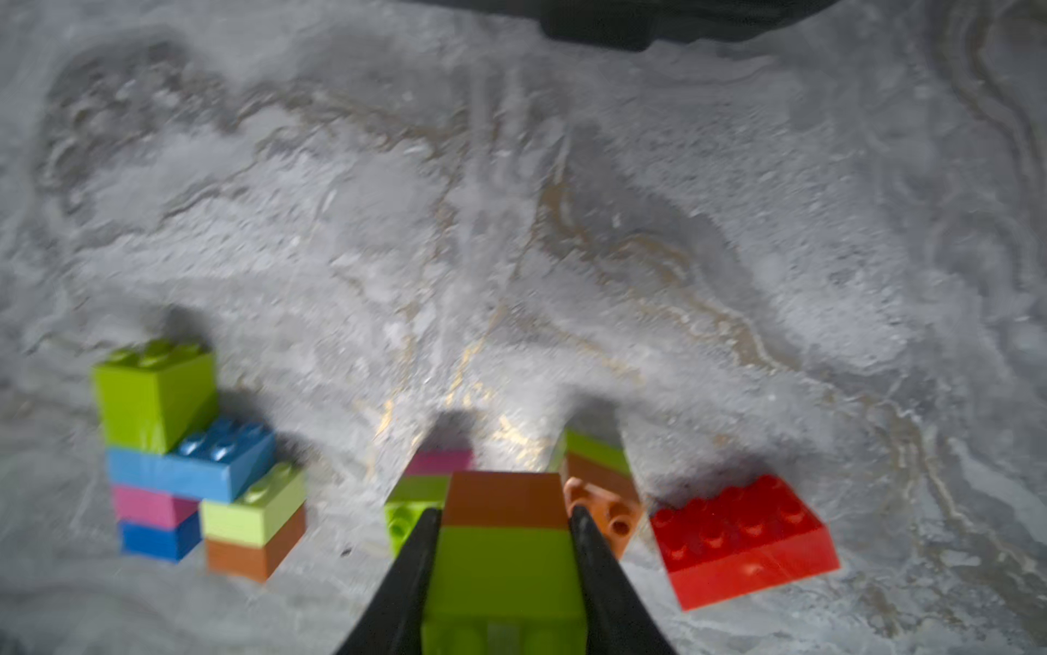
What does the red brick located at (742,539) measure lengthwise (centimeters)? 6.3 centimetres
Estimate the distance from the camera to the red brick located at (742,539). Answer in centimeters. 15.3 centimetres
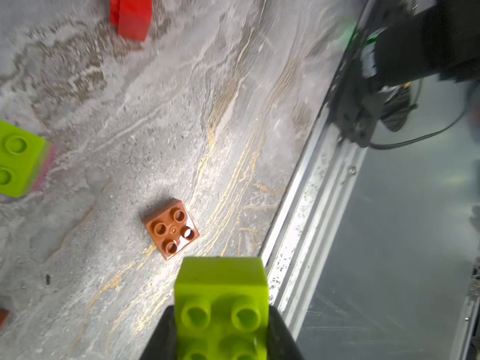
Estimate the distance from the camera to the lime green lego brick located at (221,290). Answer in centimeters. 7.4 centimetres
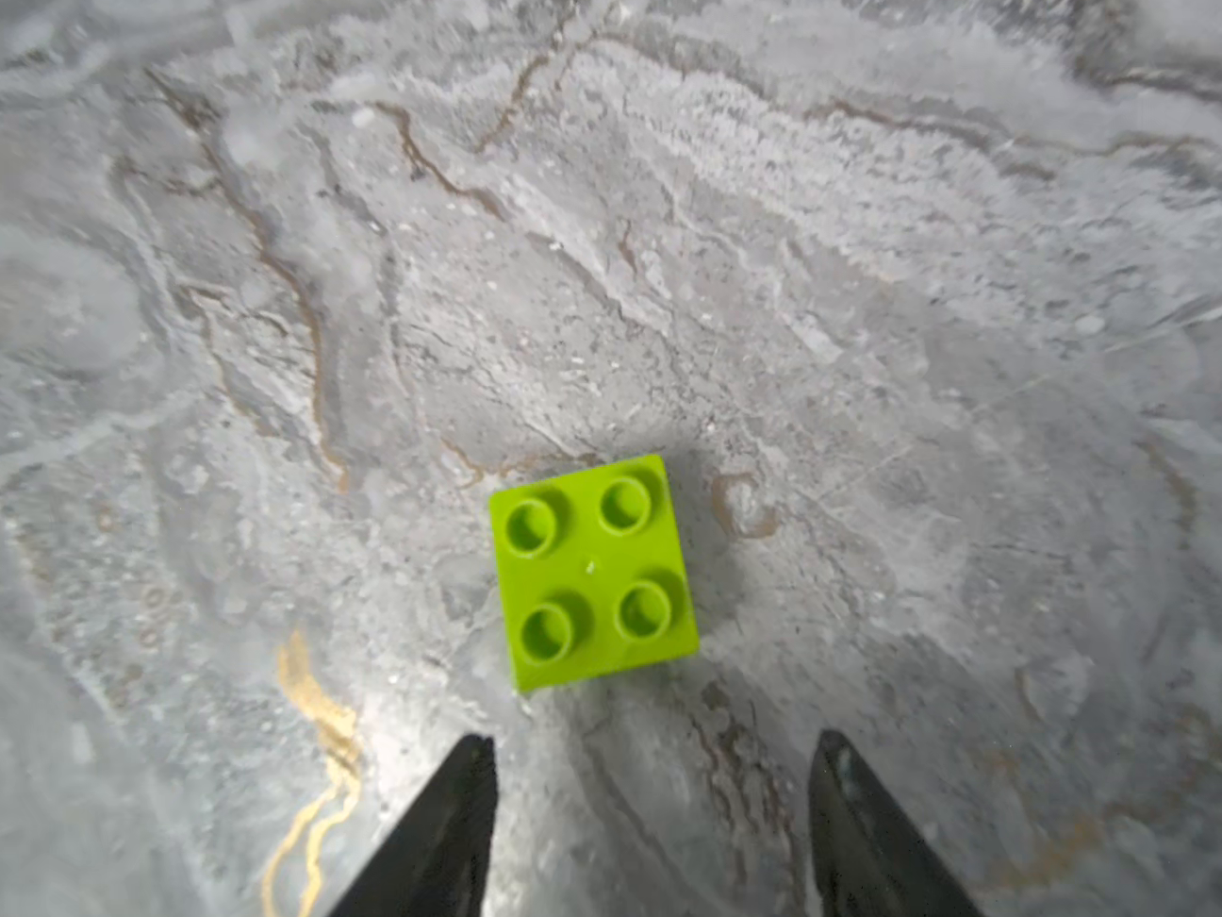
Estimate the distance from the camera to the lime brick located at (592,575). Answer in centimeters. 10.4 centimetres
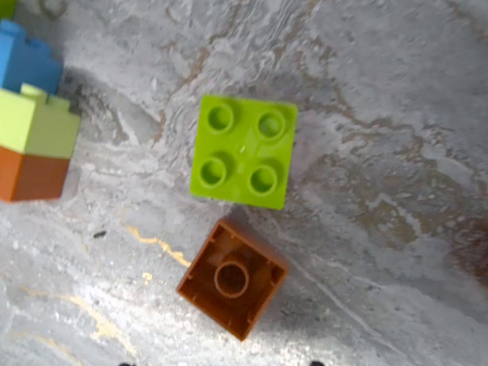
Estimate the distance from the camera to the lime brick located at (242,153). Answer in centimeters. 10.5 centimetres
